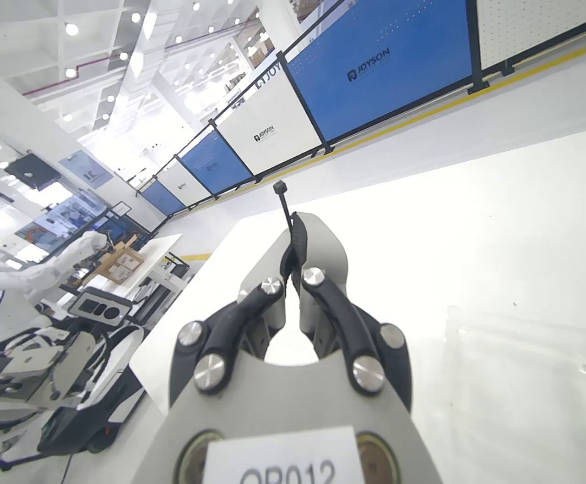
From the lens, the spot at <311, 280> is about 84 millimeters away.
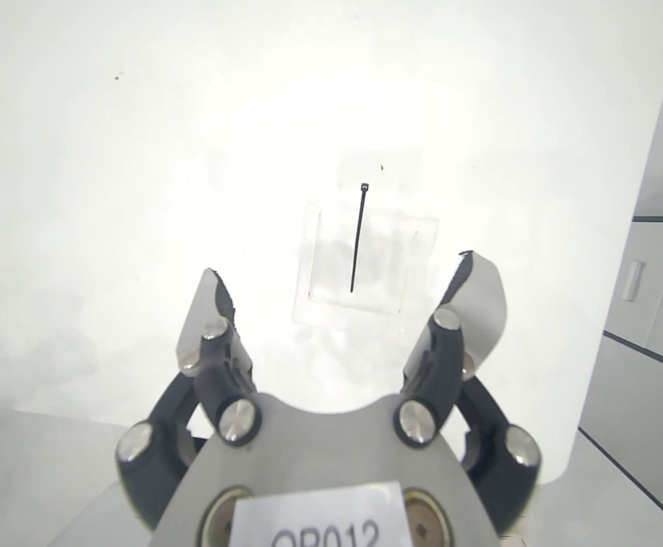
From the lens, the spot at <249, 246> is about 216 millimeters away.
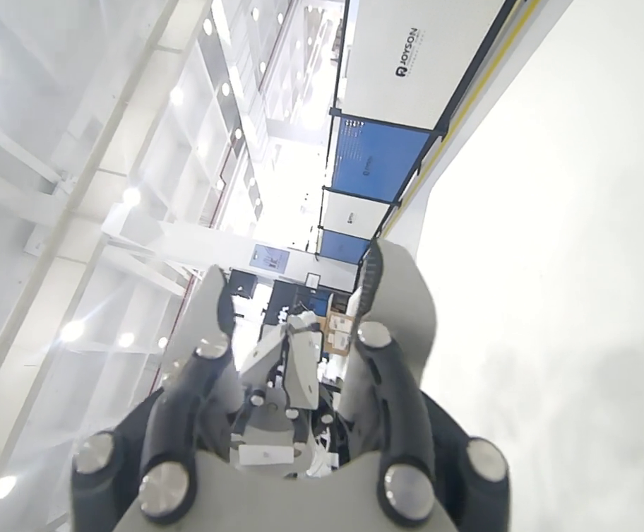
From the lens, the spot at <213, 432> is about 78 millimeters away.
